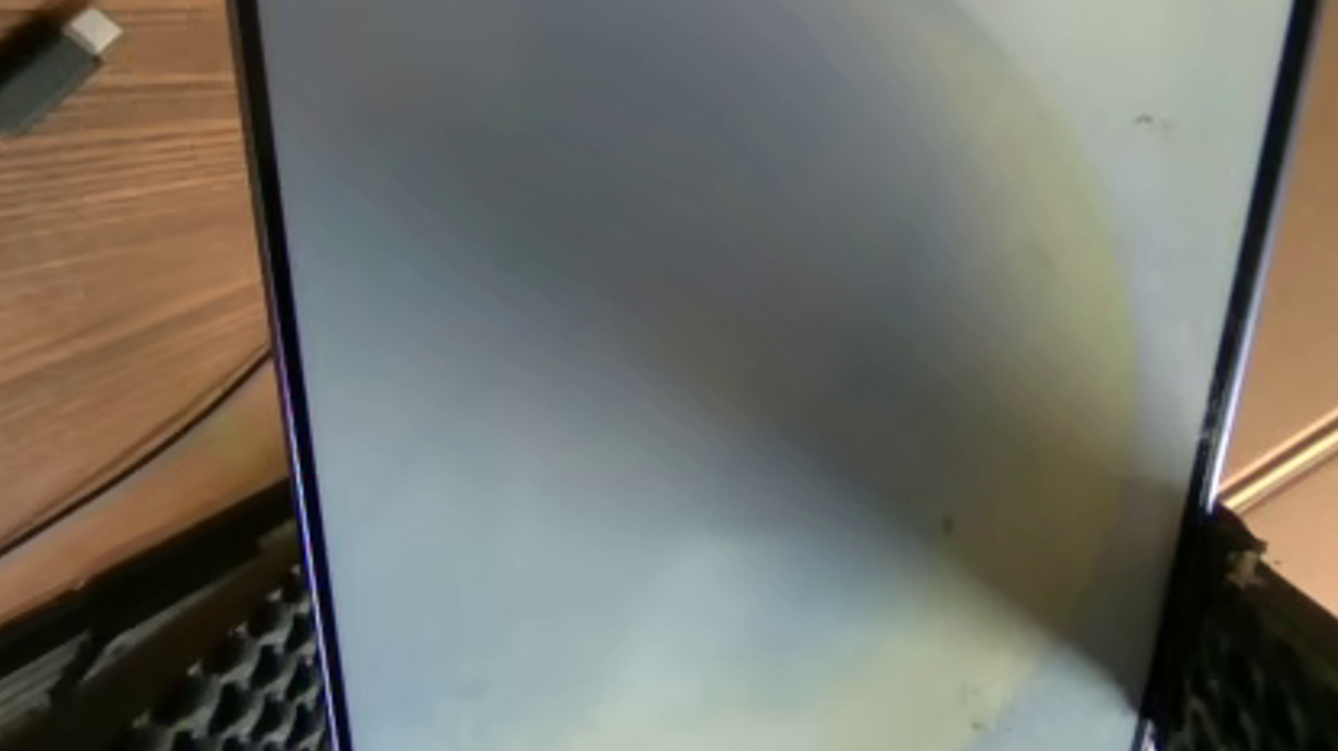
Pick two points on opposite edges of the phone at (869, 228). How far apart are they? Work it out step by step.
Actual size ~ 7.0 cm
Edges: (262, 228), (1265, 228)
Size in pixels = 1265 - 262 = 1003 px
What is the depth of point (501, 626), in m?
0.085
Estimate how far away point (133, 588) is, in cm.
44.7
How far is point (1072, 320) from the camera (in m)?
0.076
